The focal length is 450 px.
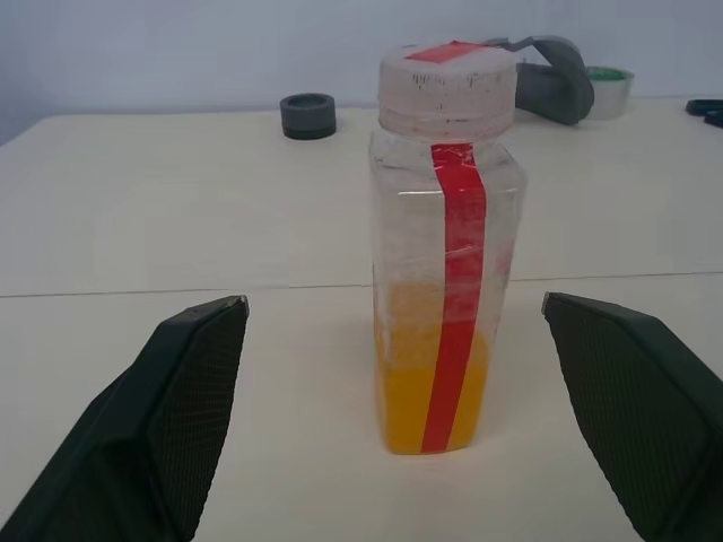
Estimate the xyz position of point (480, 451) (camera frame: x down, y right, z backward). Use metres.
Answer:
(0.078, 0.052, -0.196)

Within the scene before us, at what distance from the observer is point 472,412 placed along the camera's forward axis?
181 mm

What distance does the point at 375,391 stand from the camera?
0.724 feet

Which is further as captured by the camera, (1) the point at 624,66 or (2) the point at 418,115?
(1) the point at 624,66

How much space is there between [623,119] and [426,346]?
1.739 feet

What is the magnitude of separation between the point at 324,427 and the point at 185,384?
0.148 metres

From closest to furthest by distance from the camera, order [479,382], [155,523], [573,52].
[155,523], [479,382], [573,52]

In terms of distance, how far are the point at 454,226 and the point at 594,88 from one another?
498 millimetres

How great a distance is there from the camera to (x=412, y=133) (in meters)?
0.126

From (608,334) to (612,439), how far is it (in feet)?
0.060

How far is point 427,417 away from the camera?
178mm

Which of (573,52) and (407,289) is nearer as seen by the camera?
(407,289)

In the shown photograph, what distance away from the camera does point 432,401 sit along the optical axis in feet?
0.565

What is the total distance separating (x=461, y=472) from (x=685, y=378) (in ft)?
0.467

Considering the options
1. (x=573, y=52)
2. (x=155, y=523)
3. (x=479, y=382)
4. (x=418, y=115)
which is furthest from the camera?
(x=573, y=52)

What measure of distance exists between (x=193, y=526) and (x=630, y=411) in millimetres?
73

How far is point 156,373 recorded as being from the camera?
66 mm

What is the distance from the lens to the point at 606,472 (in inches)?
3.11

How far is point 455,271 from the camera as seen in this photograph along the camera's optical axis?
138 mm

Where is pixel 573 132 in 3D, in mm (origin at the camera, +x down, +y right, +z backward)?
(-162, 241, -504)

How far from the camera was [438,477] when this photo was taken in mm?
187

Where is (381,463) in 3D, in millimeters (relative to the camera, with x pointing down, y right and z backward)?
(82, 9, -193)

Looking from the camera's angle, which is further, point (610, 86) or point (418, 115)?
point (610, 86)
